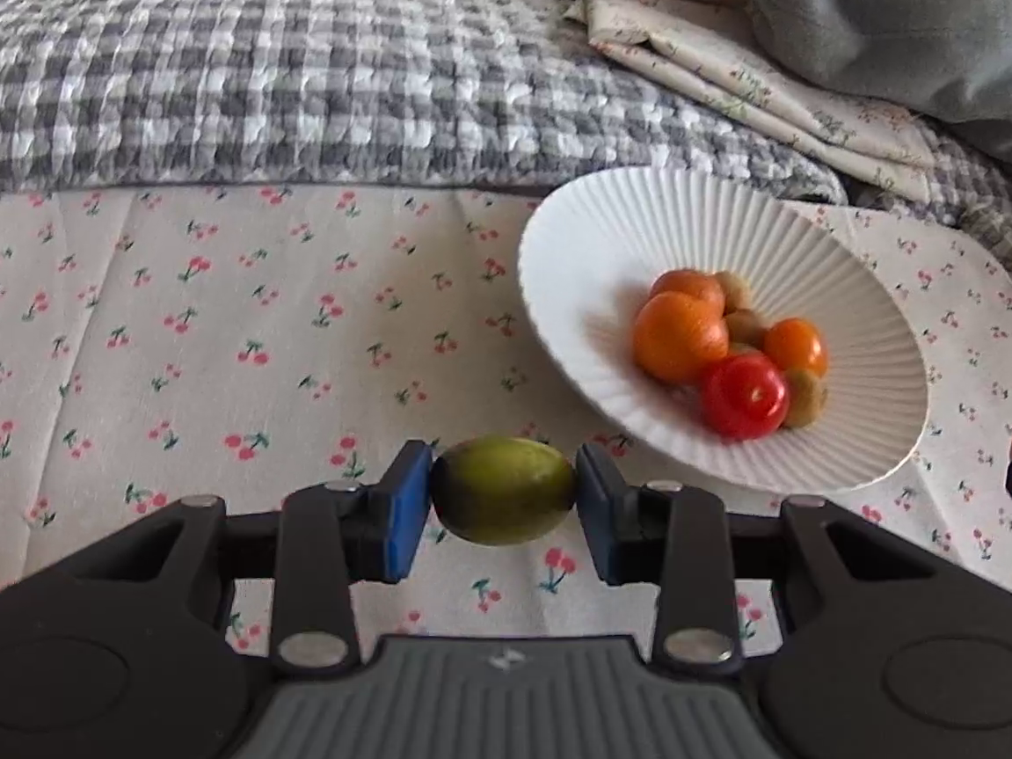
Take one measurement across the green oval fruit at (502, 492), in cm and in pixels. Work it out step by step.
Physical size: about 2.4 cm
Edges: (502, 435), (502, 544)
Size in the image = 544 - 435 = 109 px
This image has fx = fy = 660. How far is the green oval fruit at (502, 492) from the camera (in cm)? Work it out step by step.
Depth = focal length * physical size / size in the image = 660 * 2.4 / 109 = 14.5 cm
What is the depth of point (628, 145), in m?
0.41
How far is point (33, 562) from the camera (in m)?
0.19
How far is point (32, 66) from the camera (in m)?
0.32
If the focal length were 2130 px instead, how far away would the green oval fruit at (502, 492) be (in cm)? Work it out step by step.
Depth = focal length * physical size / size in the image = 2130 * 2.4 / 109 = 46.9 cm
